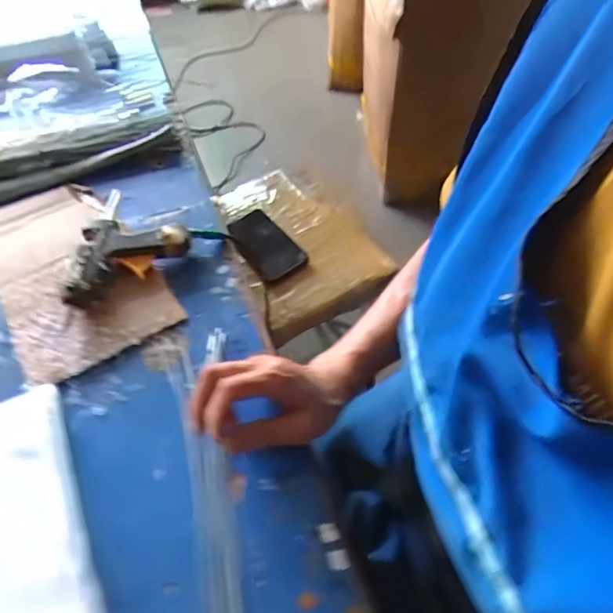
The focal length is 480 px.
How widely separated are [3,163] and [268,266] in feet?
1.243

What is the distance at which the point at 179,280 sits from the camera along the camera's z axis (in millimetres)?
497

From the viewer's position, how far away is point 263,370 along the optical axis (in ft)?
1.135

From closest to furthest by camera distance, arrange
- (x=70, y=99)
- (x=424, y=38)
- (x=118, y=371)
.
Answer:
(x=118, y=371)
(x=70, y=99)
(x=424, y=38)

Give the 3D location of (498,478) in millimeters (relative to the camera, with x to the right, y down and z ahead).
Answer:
(90, 80, 222)

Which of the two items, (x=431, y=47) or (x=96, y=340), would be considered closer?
(x=96, y=340)

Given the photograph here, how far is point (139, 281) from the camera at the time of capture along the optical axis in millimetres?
479

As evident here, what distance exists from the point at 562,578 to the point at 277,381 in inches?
8.06

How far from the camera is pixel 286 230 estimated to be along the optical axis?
0.832 metres

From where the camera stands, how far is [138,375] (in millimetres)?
429

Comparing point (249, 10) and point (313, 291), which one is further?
point (249, 10)

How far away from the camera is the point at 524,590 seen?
8.37 inches

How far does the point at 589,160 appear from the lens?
0.666ft

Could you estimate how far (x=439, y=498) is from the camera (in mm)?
281

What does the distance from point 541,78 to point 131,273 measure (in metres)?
0.392

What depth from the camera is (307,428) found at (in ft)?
1.164

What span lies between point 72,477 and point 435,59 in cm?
122.5

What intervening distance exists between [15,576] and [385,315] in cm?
33.1

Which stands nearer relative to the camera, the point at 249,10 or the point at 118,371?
the point at 118,371

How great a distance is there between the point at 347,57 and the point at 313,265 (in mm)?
1403

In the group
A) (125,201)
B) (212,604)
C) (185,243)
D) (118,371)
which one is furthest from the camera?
(125,201)

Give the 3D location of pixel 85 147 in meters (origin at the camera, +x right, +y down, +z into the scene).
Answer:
(-0.290, -0.208, 0.624)

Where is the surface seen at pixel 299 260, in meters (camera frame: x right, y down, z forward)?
(-0.012, -0.075, 0.776)
